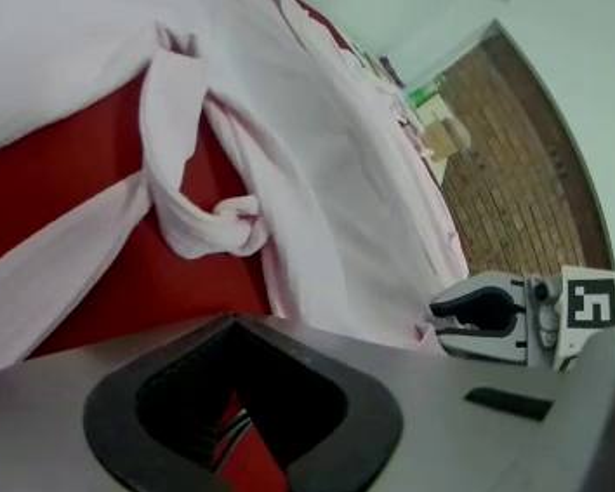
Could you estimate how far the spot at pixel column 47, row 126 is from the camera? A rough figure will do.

Roughly 6 cm

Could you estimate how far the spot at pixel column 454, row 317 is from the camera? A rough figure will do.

Roughly 28 cm

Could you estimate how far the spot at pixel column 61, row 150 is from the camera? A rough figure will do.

Roughly 6 cm

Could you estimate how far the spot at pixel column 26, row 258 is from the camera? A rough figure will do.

Roughly 5 cm

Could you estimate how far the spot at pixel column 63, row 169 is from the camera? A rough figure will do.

Roughly 6 cm

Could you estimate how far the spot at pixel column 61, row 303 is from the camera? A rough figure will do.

Roughly 6 cm

